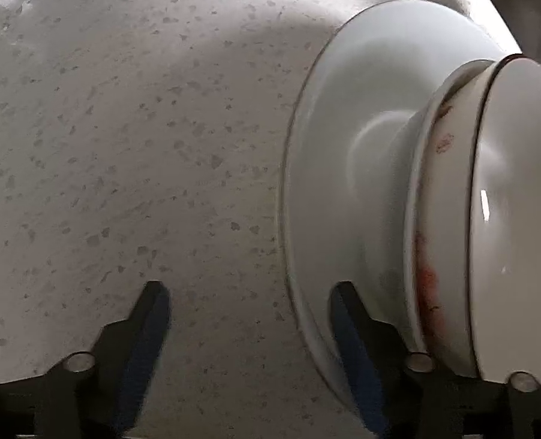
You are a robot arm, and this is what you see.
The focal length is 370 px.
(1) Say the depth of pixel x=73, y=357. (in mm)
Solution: Close to 74 mm.
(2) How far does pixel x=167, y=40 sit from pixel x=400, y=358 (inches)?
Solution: approx 5.6 in
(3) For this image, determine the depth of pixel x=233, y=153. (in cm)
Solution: Pixel x=233, y=153 sits about 15.0 cm away.
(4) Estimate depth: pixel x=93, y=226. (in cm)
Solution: Roughly 12.6 cm from the viewpoint.
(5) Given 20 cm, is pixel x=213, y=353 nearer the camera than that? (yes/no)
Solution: yes
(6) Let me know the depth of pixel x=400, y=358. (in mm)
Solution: I'd say 81 mm.
